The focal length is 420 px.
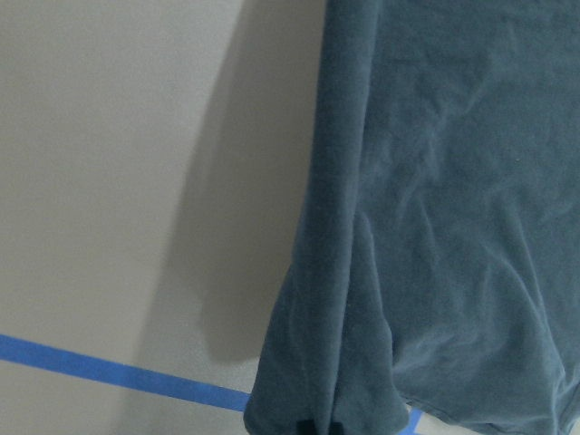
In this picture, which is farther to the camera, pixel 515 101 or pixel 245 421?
pixel 515 101

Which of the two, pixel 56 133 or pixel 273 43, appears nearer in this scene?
pixel 56 133

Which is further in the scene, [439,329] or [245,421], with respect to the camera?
[439,329]

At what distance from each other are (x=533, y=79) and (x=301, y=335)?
21.1 centimetres

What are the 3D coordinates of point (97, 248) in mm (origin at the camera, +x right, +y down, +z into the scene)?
(-80, 12, 174)

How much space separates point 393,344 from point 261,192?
10.7cm

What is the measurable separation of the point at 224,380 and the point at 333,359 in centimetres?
7.7

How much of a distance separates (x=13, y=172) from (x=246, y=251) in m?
0.099

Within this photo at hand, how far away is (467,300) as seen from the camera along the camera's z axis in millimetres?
240

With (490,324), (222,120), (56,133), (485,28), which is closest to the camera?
(56,133)

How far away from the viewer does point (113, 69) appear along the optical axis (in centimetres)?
16.6

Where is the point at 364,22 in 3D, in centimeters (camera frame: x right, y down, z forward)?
(3.1, -8.3, 17.7)

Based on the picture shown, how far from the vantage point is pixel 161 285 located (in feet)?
0.611

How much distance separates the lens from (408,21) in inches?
8.31

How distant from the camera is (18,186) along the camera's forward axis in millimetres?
159

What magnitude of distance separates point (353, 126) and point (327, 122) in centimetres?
1.1

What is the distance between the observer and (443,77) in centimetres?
22.3

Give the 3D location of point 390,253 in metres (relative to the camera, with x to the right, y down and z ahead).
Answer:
(0.053, 0.018, 0.224)

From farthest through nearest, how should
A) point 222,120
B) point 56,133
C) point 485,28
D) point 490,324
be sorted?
point 490,324, point 485,28, point 222,120, point 56,133

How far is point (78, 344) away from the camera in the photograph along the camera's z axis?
177mm

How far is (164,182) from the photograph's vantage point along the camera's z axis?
0.180 meters

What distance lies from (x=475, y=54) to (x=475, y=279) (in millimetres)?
126

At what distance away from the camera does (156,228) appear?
18.2 cm
